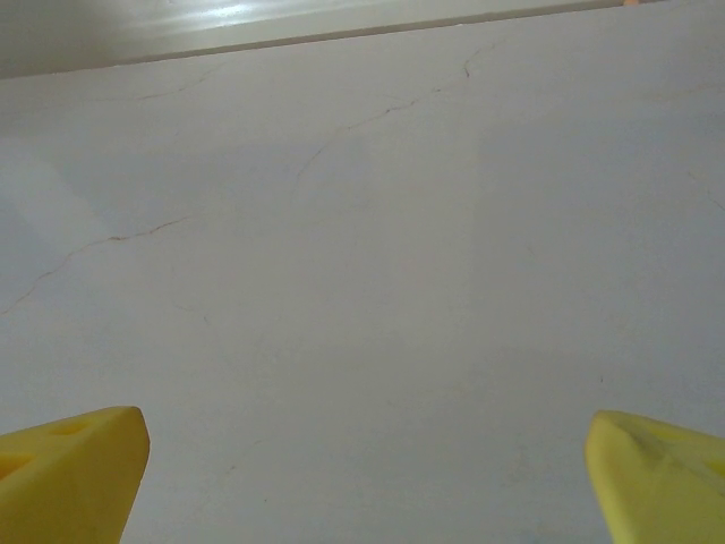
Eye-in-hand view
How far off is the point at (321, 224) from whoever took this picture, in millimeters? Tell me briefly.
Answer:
237 mm, roughly.
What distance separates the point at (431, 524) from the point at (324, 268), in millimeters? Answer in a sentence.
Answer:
It's about 119 mm.
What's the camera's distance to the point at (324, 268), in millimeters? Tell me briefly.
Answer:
Around 218 mm.
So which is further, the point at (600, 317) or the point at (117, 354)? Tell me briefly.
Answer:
Probably the point at (117, 354).
